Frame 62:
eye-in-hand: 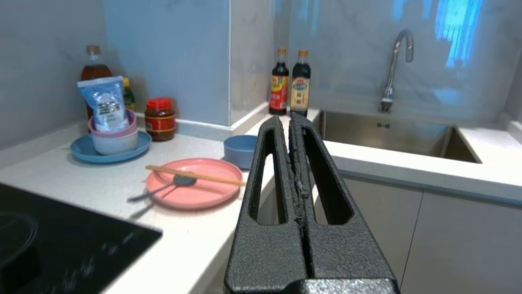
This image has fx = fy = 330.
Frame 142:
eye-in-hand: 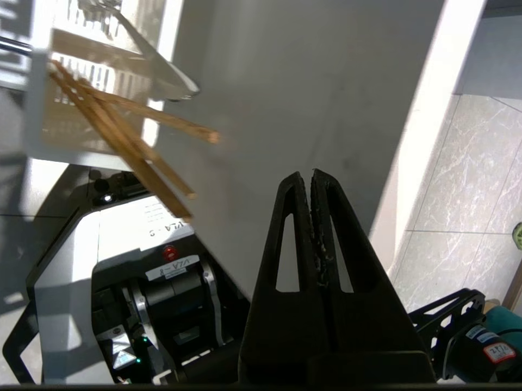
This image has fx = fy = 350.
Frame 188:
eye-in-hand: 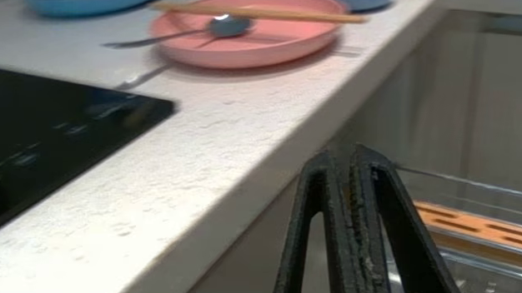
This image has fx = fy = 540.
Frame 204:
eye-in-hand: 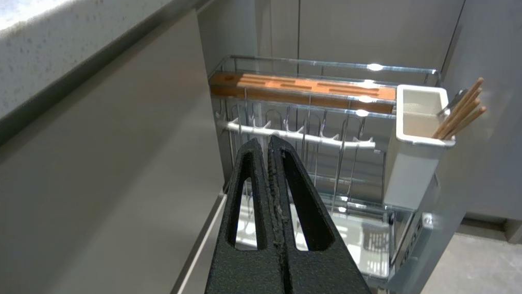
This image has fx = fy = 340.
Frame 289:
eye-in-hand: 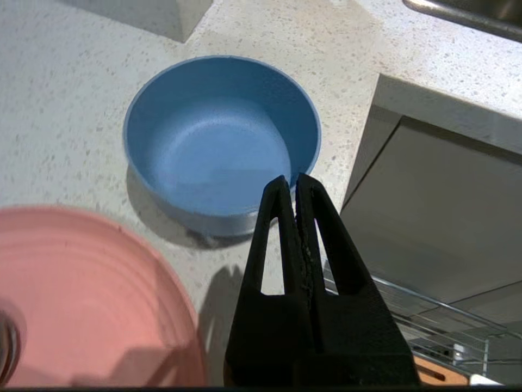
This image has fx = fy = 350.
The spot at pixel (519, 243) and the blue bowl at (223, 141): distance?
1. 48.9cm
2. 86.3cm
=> 1.
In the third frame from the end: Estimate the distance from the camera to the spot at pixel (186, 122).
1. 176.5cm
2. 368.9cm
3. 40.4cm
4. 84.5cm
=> 3.
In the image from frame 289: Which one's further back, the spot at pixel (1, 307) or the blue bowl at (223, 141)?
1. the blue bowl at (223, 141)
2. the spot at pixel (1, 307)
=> 1.
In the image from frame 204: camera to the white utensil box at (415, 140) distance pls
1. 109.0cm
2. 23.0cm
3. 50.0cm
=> 3.
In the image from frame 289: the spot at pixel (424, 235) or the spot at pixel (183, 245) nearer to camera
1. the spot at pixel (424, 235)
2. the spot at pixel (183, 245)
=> 2.
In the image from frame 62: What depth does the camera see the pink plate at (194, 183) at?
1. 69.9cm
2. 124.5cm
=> 1.
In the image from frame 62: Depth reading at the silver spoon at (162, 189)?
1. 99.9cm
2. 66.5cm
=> 2.
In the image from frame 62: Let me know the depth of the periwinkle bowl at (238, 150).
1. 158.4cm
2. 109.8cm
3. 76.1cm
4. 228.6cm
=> 3.
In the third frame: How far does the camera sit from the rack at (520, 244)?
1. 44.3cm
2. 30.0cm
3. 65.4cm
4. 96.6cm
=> 3.
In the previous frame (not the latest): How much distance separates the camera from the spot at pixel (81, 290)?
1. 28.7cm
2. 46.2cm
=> 1.
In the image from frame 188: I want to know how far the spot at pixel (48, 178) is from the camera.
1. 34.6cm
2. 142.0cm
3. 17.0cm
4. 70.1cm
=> 1.
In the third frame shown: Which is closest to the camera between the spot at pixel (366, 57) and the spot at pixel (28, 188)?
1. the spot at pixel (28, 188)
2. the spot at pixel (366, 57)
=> 1.
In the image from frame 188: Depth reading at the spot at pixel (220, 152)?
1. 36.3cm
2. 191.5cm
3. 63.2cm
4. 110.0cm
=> 1.
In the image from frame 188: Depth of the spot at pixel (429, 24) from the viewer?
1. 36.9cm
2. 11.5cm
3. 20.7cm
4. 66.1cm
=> 4.
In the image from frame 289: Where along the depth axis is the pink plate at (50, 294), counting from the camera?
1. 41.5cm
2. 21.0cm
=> 2.
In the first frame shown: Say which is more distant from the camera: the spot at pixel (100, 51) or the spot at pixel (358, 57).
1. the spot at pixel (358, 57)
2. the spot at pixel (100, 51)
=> 1.
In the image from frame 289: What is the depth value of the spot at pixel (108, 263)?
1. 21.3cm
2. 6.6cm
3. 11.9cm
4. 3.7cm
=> 1.
